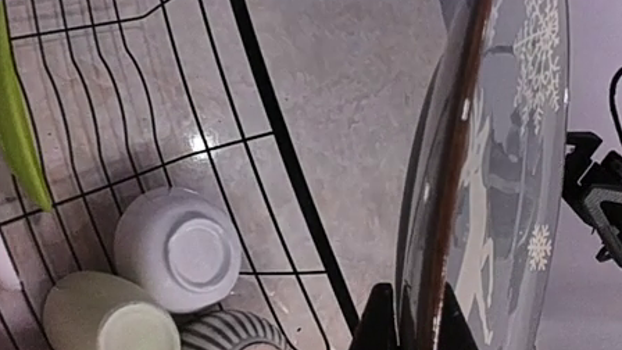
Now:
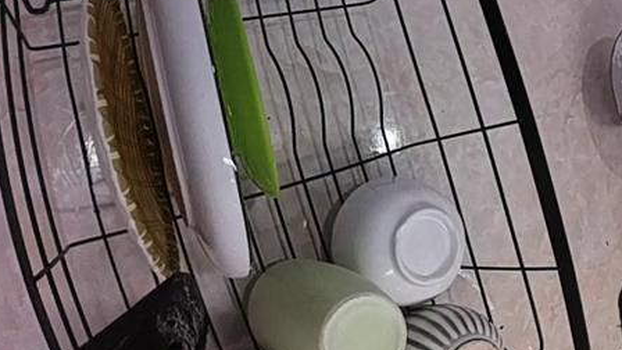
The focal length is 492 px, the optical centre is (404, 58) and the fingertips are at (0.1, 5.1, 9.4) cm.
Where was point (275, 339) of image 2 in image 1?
out of view
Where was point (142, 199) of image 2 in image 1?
out of view
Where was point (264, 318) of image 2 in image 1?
[56, 331]
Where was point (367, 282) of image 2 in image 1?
[139, 291]
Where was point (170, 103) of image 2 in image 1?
out of view
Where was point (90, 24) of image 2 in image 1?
out of view
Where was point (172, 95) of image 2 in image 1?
out of view
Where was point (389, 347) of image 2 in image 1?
out of view
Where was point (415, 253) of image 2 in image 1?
[189, 262]
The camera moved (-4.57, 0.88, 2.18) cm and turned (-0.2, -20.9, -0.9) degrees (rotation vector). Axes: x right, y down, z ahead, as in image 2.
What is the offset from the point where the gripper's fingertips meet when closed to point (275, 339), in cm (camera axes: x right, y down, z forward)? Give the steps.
Same point in image 1: out of view, so can't triangulate
Depth ≈ 26.9 cm
Right of the camera ≈ -8.1 cm
Down from the camera ≈ 17.8 cm
Offset = (right, down, depth) − fingertips = (-8.1, 17.8, 26.9) − (0.1, 5.1, 9.4) = (-8.2, 12.7, 17.5) cm
Between the fingers? no
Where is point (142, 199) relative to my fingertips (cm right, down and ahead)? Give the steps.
Same point in image 1: out of view, so can't triangulate
Depth ≈ 19.3 cm
Right of the camera ≈ -11.8 cm
Down from the camera ≈ 6.3 cm
Offset = (right, down, depth) − fingertips = (-11.8, 6.3, 19.3) − (0.1, 5.1, 9.4) = (-11.9, 1.2, 9.9) cm
Between the fingers? no
